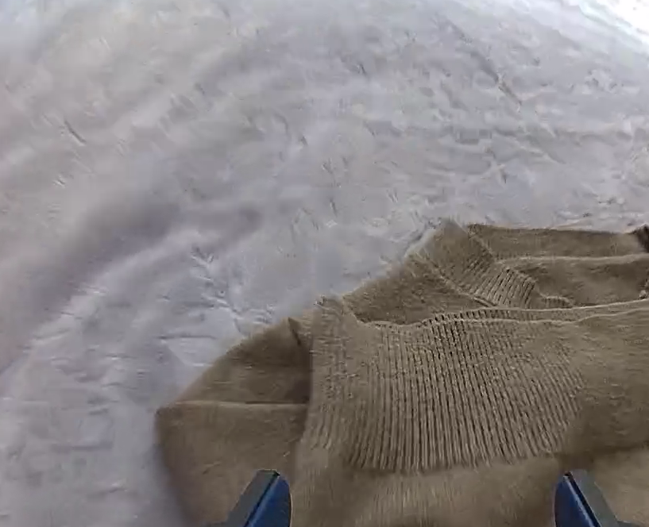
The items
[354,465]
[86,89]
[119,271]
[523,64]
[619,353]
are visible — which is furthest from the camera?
[523,64]

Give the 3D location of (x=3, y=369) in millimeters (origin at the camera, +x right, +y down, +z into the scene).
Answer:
(-142, 37, 177)

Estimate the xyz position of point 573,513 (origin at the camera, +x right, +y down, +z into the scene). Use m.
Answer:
(0.052, 0.053, 0.085)

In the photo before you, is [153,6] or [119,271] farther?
[153,6]

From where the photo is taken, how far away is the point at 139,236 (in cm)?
23.0

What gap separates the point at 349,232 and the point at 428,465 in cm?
11.9

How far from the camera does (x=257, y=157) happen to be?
0.269m

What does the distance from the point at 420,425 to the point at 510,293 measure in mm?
89

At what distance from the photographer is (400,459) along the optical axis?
0.153 m

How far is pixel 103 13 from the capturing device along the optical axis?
40.3cm

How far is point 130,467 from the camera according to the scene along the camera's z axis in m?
0.159

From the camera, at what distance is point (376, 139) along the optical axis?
0.281m

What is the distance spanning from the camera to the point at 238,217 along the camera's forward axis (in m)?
0.239

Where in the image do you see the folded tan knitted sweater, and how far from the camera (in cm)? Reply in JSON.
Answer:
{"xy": [497, 444], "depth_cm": 15.5}

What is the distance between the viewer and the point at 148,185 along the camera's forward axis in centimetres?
25.3

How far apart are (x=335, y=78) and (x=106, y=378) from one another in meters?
0.245

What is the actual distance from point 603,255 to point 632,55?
380mm
